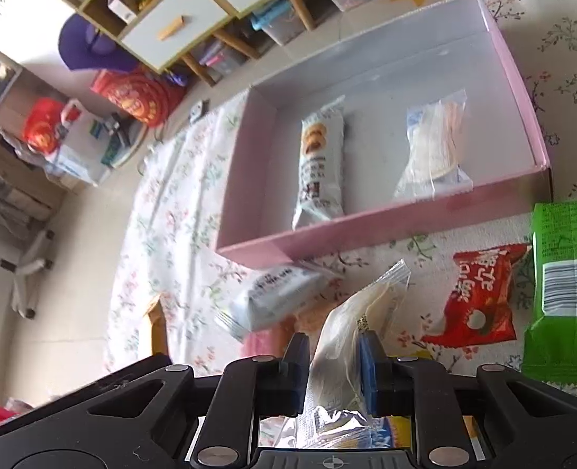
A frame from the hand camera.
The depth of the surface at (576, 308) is 0.130 meters.
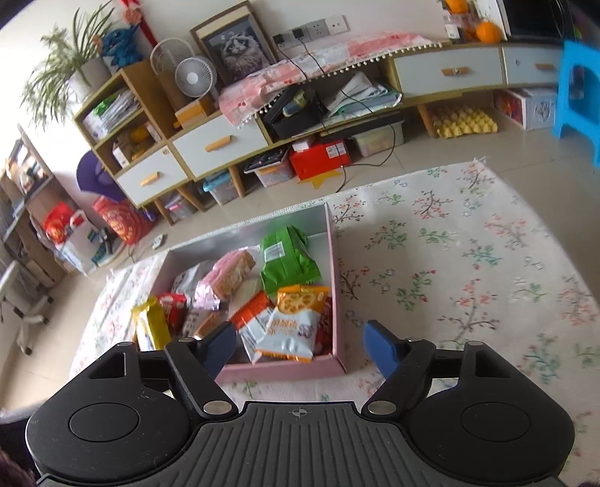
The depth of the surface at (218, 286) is 0.292 meters.
